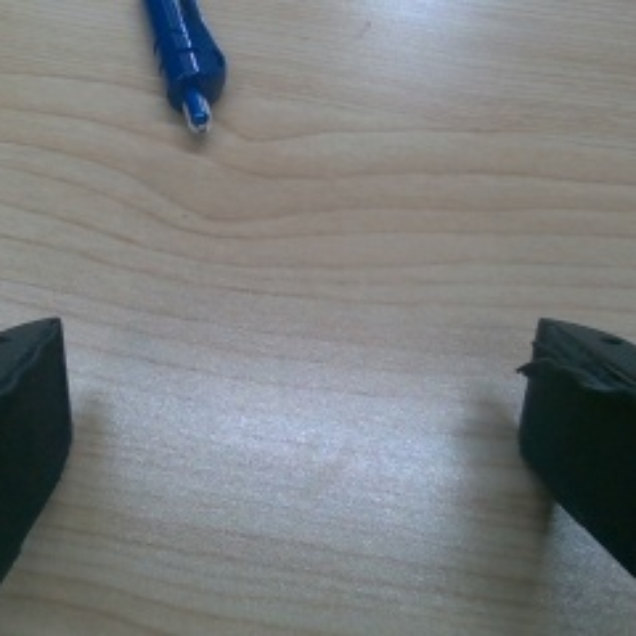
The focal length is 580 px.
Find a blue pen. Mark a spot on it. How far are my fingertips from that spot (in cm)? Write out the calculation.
Where the fingertips would meet: at (291, 351), depth ≈ 11.2 cm
Blue pen: at (194, 64), depth ≈ 13.7 cm
Ahead = object depth - fingertip depth = 13.7 - 11.2 = 2.5 cm
Right of the fingertips ≈ -2.1 cm
Down from the fingertips ≈ -6.7 cm
Straight-line distance = √(ahead² + right² + down²) = √(2.5² + (-2.1)² + (-6.7)²) = 7.5 cm
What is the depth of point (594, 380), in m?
0.073
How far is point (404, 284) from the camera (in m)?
0.119
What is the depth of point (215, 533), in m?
0.096
